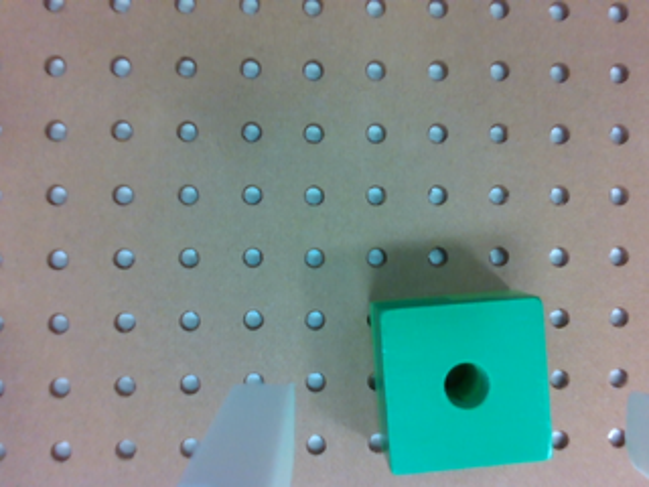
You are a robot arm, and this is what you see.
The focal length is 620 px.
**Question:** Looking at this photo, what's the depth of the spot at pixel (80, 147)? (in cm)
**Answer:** About 24.1 cm from the camera.

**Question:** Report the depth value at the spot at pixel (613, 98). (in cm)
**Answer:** Somewhere near 25.4 cm.

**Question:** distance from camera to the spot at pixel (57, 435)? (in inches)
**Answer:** The depth is 9.6 in.

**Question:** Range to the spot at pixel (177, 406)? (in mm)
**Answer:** The spot at pixel (177, 406) sits about 245 mm away.

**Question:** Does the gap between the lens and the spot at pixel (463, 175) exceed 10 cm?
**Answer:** yes

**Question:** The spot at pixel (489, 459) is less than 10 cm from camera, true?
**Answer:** no

